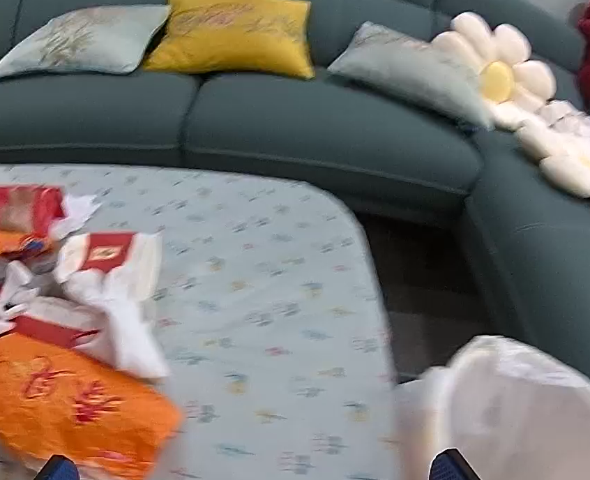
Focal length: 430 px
The flowered tablecloth at pixel (255, 324) lies at roughly 37.2cm from the camera.
In the comparison between the orange bag at pixel (70, 407) and pixel (496, 475), the closer to the camera is the orange bag at pixel (70, 407).
The white-lined bin at pixel (534, 428) lies at roughly 39.7cm from the camera.
The distance between the lens and pixel (328, 103) is 98.8cm.
In camera coordinates, pixel (555, 197) has a depth of 87.9cm.
